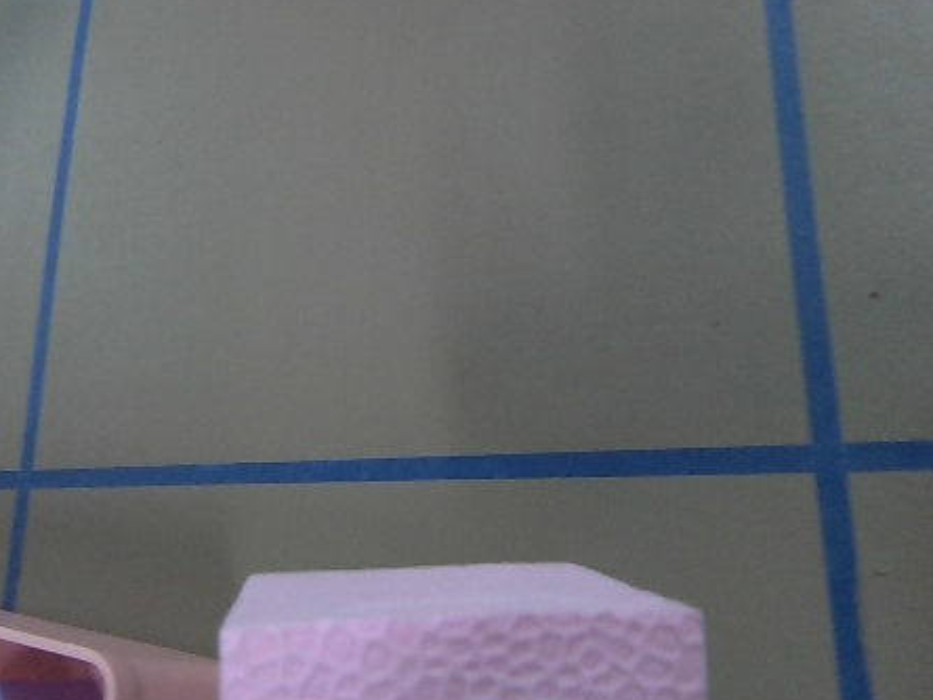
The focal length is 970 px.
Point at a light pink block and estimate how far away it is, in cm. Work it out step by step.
Position in the image: (459, 680)
Edge pixels: (221, 680), (705, 680)
Size in the image = 705 - 221 = 484 px
Actual size ≈ 5.1 cm
Depth = focal length · actual size / size in the image = 970 · 5.1 / 484 = 10.2 cm
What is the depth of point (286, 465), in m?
0.445
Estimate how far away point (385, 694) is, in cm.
10.3
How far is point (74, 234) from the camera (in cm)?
56.1
